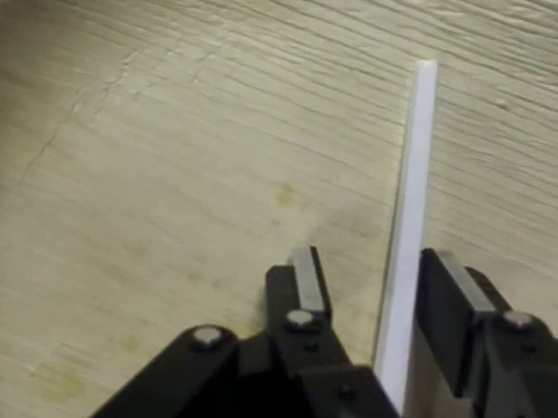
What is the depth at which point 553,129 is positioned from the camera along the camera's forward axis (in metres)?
0.173

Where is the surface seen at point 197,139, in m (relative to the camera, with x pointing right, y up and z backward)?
(-0.021, 0.018, -0.171)

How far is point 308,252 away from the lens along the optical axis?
16.2 centimetres

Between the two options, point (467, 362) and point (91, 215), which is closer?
point (467, 362)

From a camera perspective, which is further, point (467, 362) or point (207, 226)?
point (207, 226)

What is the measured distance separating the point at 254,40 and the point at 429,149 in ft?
0.171

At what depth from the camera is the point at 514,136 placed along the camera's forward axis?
17.4cm

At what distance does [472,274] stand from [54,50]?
0.115 metres

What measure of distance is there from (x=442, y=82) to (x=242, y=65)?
0.051 metres

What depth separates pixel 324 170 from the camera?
175mm

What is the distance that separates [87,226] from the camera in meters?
0.173

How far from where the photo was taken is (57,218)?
171 mm

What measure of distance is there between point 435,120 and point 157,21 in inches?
2.90

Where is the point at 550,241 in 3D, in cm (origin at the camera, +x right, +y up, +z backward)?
(7.2, -0.9, -18.0)

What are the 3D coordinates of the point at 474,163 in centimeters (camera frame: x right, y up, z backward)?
(5.1, 1.2, -17.5)

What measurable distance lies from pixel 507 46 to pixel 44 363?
14.6cm

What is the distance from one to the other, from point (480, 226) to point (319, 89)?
0.185ft

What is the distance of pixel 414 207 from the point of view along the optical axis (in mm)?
166

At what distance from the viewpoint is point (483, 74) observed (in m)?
0.170

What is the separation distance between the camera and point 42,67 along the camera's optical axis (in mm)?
159
